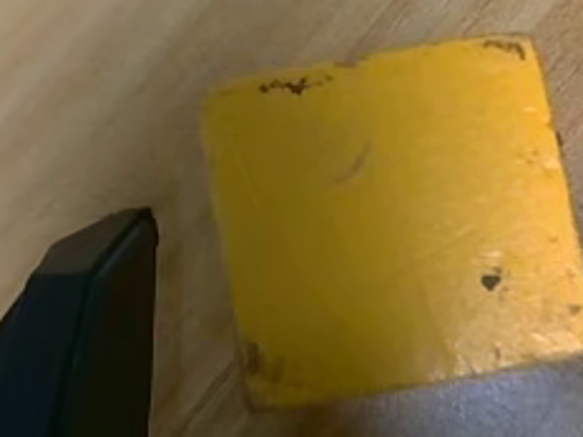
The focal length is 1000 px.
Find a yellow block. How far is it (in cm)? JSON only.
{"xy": [395, 219], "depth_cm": 10.9}
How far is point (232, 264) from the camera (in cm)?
10.8
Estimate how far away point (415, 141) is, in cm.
11.1
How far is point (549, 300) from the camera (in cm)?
10.7
